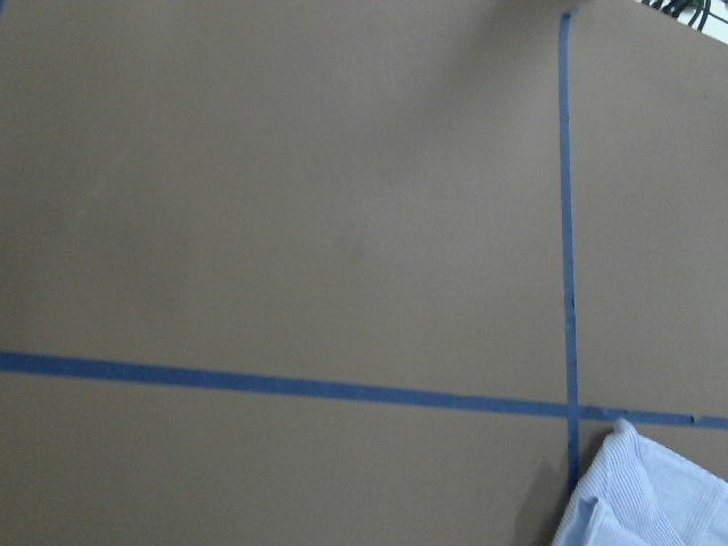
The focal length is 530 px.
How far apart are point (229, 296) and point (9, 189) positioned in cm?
12.1

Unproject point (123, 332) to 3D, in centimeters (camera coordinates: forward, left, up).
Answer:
(27.3, 12.5, -2.9)

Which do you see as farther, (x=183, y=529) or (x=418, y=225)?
(x=418, y=225)

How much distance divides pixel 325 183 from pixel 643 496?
1.015ft

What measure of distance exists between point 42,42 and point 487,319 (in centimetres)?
31.2

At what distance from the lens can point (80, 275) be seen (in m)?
0.271

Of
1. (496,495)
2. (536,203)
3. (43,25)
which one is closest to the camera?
(43,25)

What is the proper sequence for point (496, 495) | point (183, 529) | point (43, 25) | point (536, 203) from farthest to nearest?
point (536, 203)
point (496, 495)
point (43, 25)
point (183, 529)

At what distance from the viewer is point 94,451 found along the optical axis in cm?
25.8

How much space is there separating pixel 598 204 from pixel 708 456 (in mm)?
218

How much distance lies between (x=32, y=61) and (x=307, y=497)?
0.280 metres

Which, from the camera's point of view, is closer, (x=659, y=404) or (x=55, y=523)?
(x=55, y=523)

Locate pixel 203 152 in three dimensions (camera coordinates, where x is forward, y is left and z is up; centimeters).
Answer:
(30.9, 9.4, 7.2)

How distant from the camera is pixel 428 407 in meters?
0.331

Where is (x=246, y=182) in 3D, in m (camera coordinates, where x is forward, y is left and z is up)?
(0.316, 0.070, 0.056)

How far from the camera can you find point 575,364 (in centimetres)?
38.3

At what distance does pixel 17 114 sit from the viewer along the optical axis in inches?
10.80

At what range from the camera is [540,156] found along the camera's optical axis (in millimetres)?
413

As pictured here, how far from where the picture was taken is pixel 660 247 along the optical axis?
0.444 m

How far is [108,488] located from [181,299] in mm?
99

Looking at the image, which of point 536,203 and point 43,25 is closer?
point 43,25

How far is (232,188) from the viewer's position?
0.312m

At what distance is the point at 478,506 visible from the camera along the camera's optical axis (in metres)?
0.331
